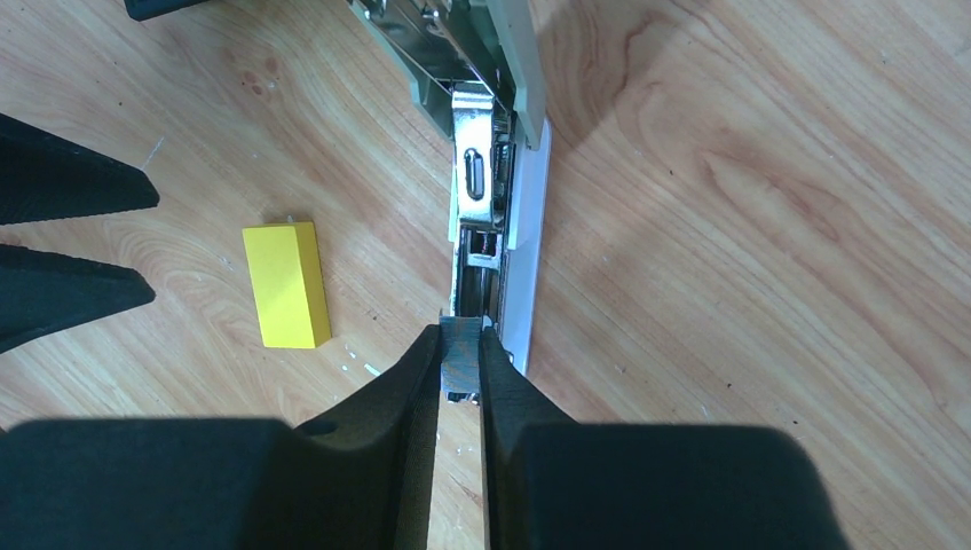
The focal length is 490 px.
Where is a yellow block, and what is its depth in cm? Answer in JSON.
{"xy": [281, 243], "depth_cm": 18.8}
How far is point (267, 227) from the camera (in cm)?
18.8
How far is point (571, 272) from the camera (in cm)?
17.3
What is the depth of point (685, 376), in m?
0.172
